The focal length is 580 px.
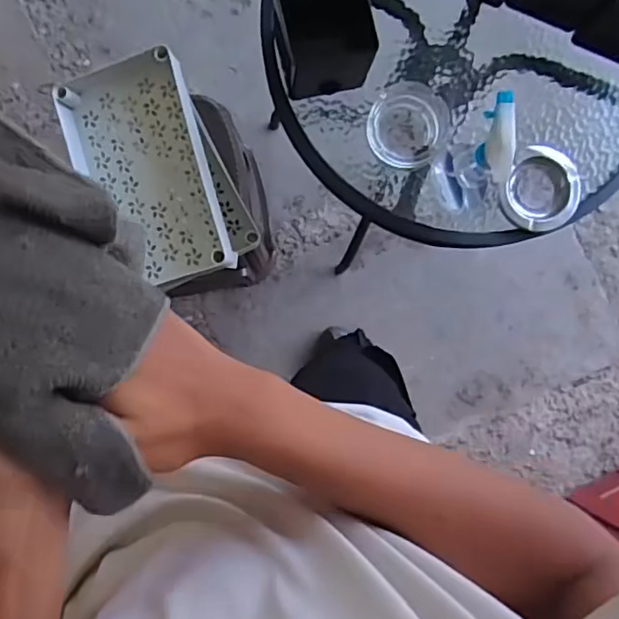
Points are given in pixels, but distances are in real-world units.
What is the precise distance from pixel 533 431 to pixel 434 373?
0.311 m

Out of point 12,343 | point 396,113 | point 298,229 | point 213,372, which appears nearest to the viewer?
point 12,343

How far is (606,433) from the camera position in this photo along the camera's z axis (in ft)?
5.240

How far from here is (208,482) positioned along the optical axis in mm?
409

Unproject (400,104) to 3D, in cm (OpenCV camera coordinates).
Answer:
(12.5, -28.3, 79.7)

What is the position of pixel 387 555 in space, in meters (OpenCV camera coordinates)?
(0.042, 0.132, 0.309)

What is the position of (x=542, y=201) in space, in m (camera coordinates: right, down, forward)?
(0.334, -0.155, 0.830)

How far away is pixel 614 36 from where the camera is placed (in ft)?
2.660

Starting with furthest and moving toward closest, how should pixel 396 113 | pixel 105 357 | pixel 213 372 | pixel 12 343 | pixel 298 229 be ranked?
1. pixel 298 229
2. pixel 396 113
3. pixel 213 372
4. pixel 105 357
5. pixel 12 343

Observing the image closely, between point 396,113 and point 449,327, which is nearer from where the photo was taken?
point 396,113

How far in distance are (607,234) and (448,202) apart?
3.409 ft

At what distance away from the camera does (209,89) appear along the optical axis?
5.068 feet

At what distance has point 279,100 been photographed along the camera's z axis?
32.85 inches

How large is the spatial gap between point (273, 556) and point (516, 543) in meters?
0.142

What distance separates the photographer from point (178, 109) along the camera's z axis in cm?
92.7

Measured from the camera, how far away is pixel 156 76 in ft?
3.033

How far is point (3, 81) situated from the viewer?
4.889ft

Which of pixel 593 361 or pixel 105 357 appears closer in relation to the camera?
pixel 105 357

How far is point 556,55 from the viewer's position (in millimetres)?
849

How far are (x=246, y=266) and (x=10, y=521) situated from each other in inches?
46.18

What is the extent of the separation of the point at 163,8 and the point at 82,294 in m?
1.498

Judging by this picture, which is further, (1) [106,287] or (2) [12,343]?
(1) [106,287]

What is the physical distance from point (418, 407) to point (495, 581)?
1.273 m
